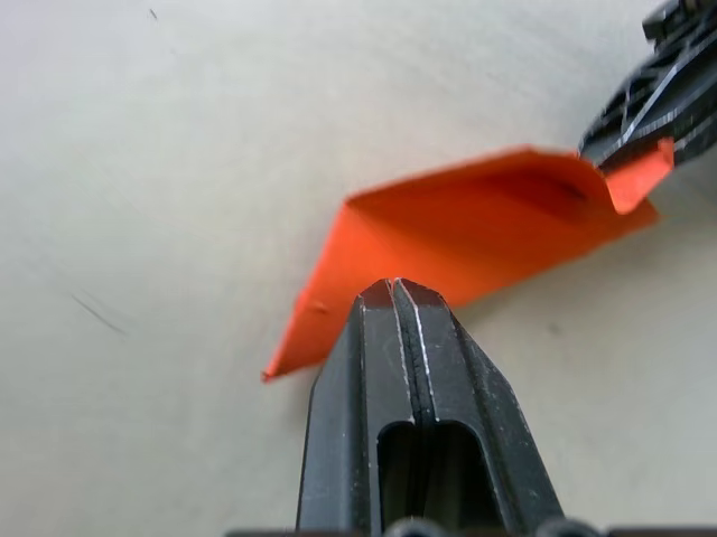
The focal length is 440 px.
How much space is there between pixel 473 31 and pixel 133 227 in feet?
0.516

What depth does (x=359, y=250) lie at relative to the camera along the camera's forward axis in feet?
0.358

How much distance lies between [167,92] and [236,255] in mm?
63

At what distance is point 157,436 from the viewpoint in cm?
8.9

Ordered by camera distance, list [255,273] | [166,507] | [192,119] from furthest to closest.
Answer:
[192,119], [255,273], [166,507]

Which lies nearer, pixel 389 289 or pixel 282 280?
pixel 389 289

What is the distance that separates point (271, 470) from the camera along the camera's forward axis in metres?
0.090

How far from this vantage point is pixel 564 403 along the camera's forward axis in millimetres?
112

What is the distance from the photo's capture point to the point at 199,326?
0.331 ft

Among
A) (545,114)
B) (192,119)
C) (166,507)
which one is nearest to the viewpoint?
(166,507)

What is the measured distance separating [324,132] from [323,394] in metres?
0.101

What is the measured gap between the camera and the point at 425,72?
16.8 centimetres

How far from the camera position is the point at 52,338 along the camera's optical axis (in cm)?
9.4

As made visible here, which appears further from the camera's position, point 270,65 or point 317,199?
point 270,65

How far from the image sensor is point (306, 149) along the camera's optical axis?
0.138m

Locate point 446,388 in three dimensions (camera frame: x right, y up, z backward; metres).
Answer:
(0.012, -0.017, -0.061)

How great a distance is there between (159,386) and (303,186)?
0.219 ft

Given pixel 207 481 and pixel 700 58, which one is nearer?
pixel 207 481

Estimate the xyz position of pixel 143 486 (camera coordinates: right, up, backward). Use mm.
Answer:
(-41, -42, -84)

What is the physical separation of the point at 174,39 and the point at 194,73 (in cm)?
1.6

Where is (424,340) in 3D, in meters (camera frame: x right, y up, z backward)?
(0.010, -0.011, -0.067)

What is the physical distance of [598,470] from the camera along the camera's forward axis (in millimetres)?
105

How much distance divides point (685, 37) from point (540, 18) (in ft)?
0.219
